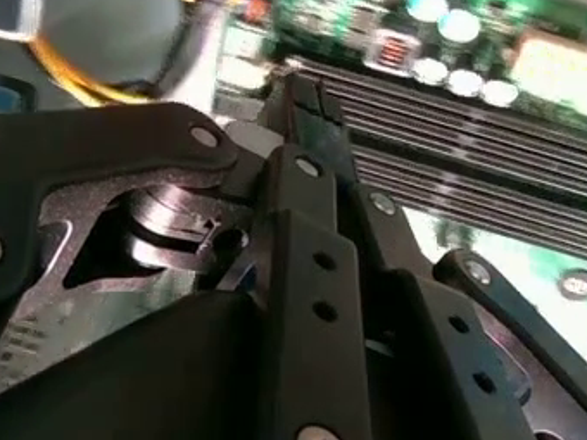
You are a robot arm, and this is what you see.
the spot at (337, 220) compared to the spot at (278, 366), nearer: the spot at (278, 366)
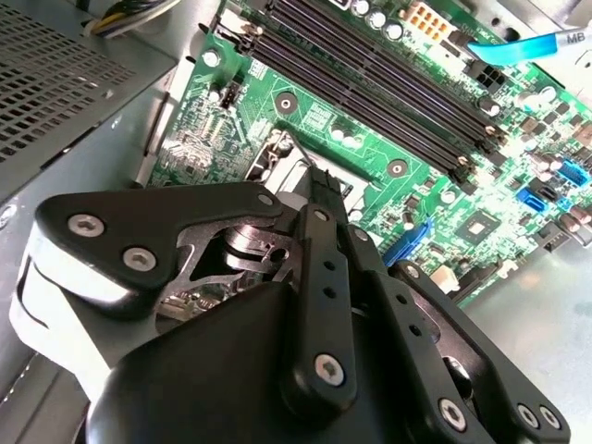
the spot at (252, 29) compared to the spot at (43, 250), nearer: the spot at (43, 250)
